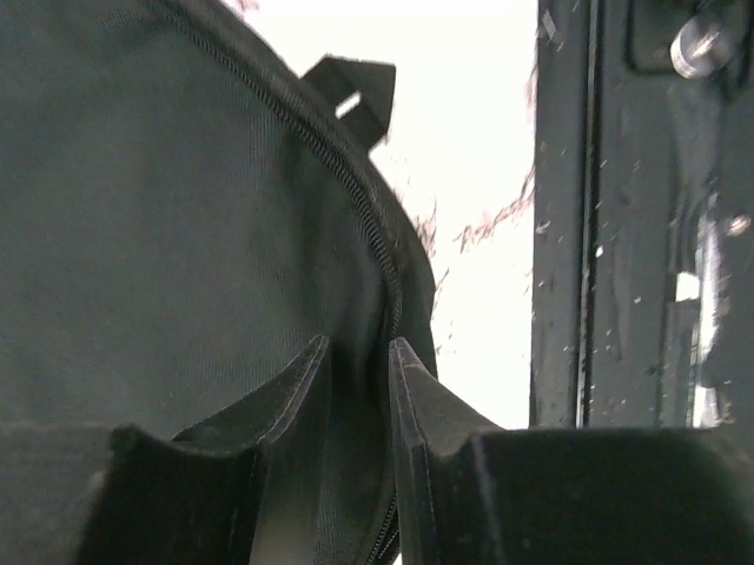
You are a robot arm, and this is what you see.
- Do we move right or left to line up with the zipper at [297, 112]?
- Should be left.
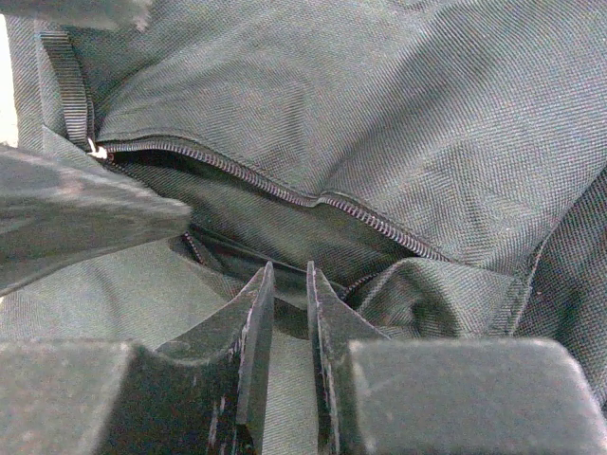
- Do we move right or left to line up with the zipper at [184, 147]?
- Should be left.
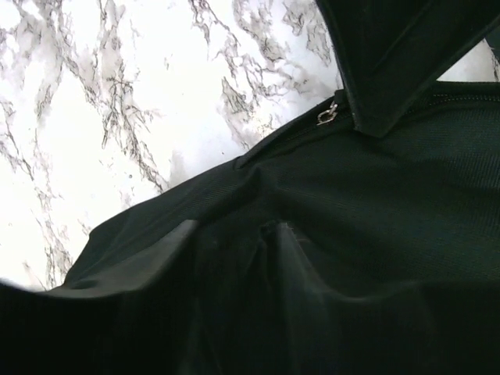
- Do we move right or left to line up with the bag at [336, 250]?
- Should be right.
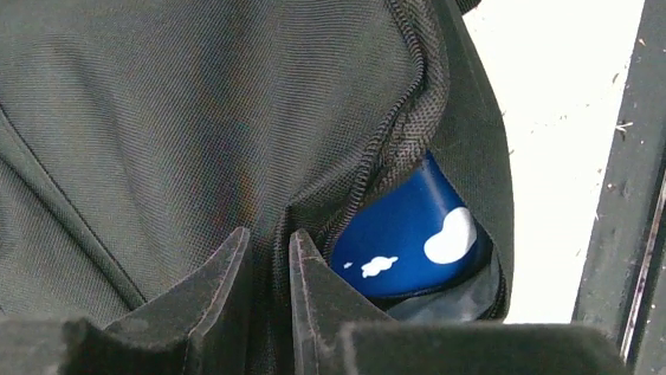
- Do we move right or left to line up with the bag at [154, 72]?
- Should be left.
